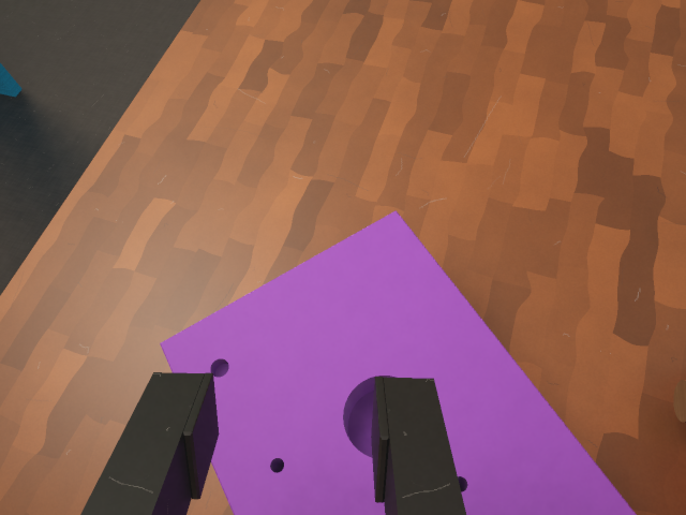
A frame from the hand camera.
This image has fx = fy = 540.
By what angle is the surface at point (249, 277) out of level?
0°
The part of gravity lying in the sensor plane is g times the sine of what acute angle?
29°
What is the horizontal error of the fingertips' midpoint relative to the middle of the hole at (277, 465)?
2 centimetres
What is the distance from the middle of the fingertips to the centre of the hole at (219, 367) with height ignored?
5 centimetres
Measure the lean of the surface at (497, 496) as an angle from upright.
90°
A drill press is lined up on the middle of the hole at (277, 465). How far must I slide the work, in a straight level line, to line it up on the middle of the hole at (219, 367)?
4 centimetres
